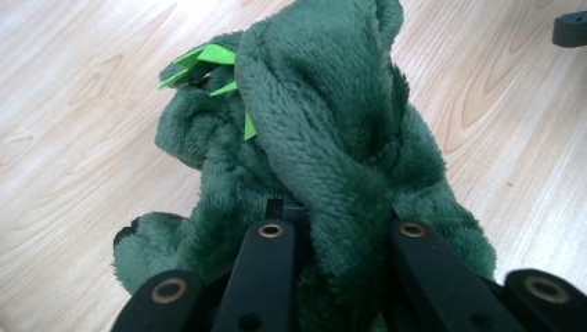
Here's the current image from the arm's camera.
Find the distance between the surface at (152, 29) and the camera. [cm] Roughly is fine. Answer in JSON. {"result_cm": 27}
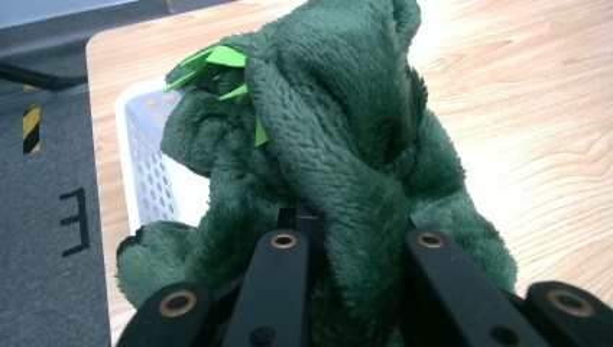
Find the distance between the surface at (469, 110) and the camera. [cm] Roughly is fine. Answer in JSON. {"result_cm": 33}
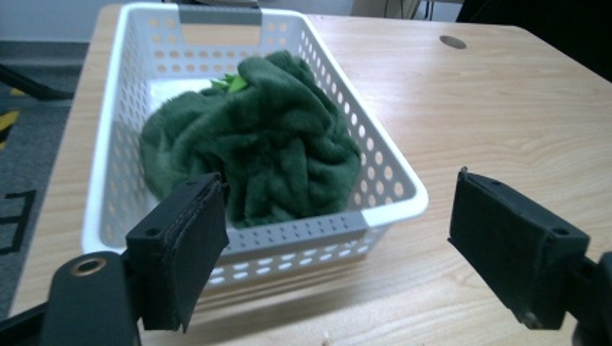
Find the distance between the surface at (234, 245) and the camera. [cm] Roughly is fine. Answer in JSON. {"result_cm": 14}
